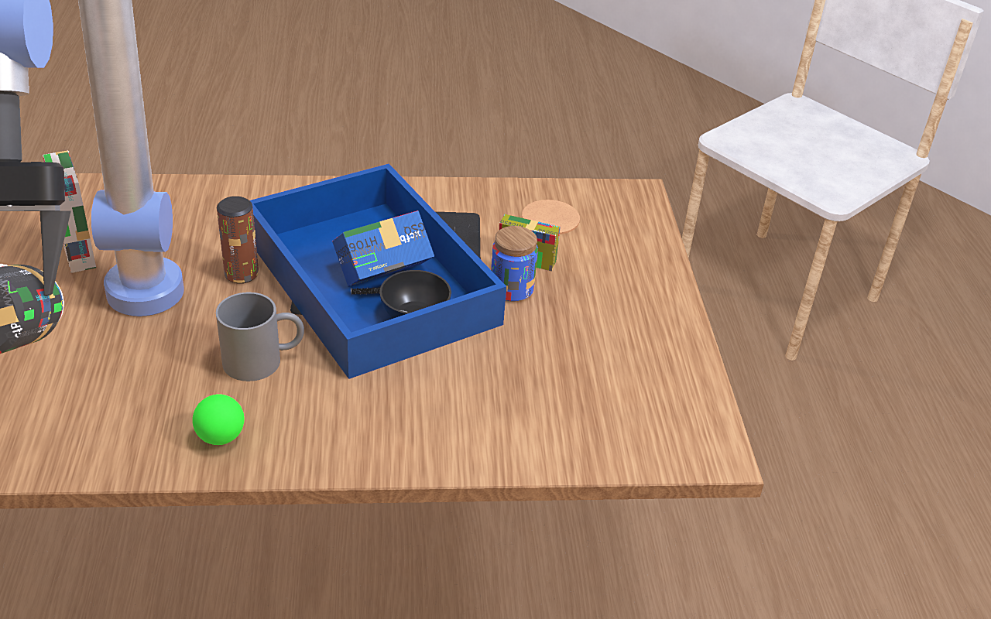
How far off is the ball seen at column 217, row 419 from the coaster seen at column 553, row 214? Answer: approx 74 cm
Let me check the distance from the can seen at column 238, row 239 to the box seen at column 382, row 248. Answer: Around 22 cm.
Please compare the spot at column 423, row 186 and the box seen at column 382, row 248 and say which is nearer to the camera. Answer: The box seen at column 382, row 248 sits closer.
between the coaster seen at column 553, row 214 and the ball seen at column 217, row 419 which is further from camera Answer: Looks like the coaster.
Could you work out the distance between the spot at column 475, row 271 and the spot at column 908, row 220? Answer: That's roughly 214 cm.
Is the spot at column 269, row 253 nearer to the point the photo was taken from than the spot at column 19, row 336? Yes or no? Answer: No.
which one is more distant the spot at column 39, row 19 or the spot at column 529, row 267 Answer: The spot at column 529, row 267, I'd say.
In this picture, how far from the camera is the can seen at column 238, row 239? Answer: The can seen at column 238, row 239 sits about 172 cm away.
